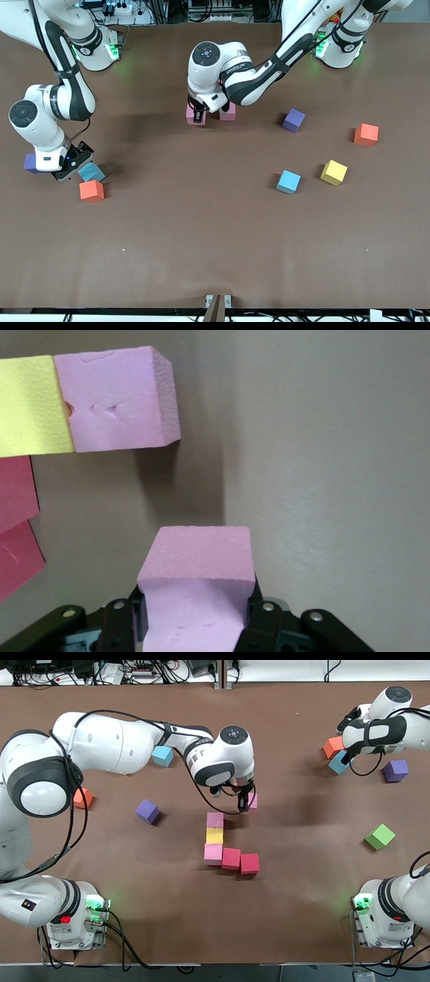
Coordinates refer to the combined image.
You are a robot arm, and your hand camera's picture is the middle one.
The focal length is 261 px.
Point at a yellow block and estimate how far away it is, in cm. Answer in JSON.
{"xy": [30, 406], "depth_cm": 16.4}
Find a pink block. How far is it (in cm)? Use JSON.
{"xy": [198, 585], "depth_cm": 12.0}
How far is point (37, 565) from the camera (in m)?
0.256
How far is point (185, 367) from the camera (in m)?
0.207
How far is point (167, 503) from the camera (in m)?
0.242
